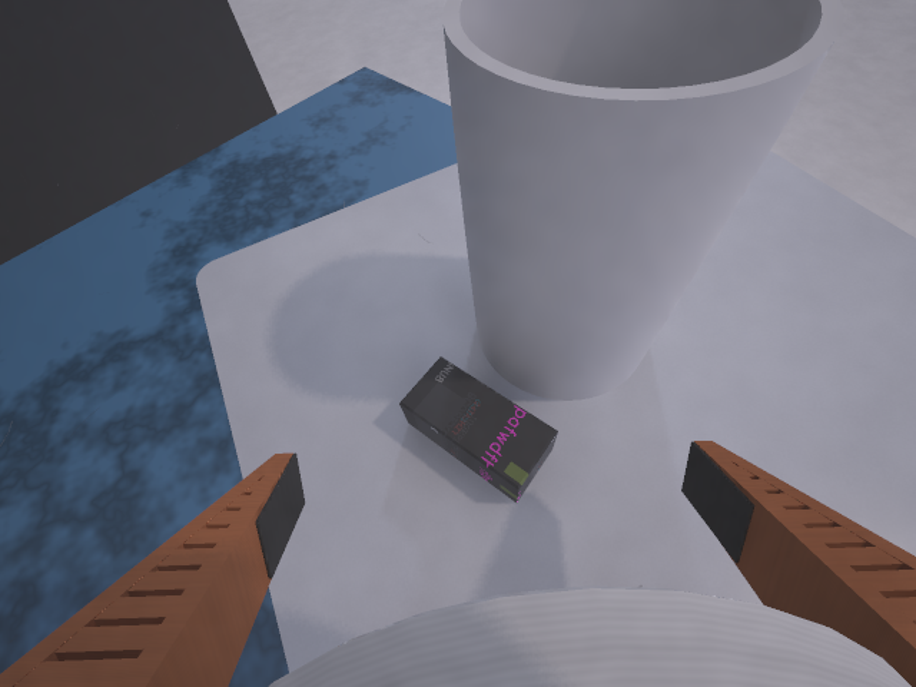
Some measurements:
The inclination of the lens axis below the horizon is 57°.
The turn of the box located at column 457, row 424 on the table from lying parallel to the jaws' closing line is 39°.
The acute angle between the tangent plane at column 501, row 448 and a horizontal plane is 0°.
